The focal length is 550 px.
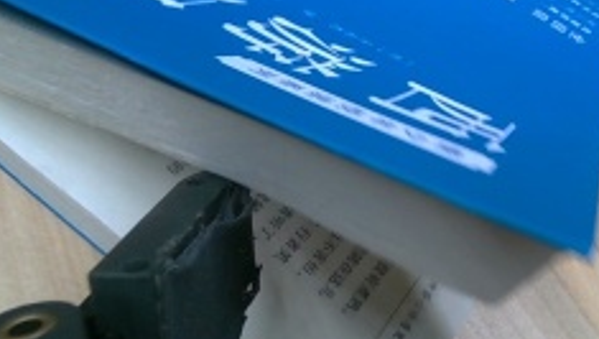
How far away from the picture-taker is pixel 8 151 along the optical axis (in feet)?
0.43

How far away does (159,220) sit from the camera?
0.08 meters

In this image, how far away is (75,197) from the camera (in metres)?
0.13

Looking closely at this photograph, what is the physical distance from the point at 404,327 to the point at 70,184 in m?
0.08

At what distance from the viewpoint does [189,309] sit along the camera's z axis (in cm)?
7.2

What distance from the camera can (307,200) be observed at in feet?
0.30

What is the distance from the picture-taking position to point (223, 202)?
3.49 inches

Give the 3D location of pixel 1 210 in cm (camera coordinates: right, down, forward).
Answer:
(-6.8, 0.9, 14.2)

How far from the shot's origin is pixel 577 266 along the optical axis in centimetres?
15.7

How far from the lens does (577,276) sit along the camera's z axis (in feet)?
0.51

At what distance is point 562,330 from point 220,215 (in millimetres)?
112

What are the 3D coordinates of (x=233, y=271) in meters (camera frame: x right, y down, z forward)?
(-0.009, 0.015, 0.085)

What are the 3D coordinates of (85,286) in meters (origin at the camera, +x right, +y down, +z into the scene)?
(-0.047, 0.026, 0.136)

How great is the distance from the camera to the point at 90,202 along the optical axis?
0.412 feet
